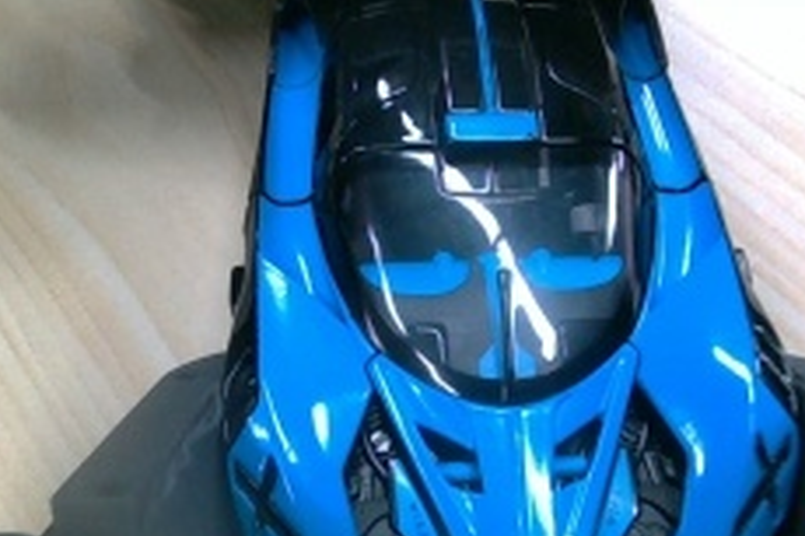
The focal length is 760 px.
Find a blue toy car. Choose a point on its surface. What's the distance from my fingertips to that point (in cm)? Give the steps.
Where the fingertips would meet: at (496, 401), depth: about 11.2 cm
Blue toy car: at (512, 436), depth: about 7.4 cm
Ahead = object depth - fingertip depth = 7.4 - 11.2 = -3.8 cm
Right of the fingertips: about -0.1 cm
Down from the fingertips: about 0.1 cm
Total distance = sqrt(ahead^2 + right^2 + down^2) = sqrt((-3.8)^2 + (-0.1)^2 + 0.1^2) = 3.8 cm
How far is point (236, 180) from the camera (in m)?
0.14
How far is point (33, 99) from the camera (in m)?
0.15
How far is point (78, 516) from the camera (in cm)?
6.2
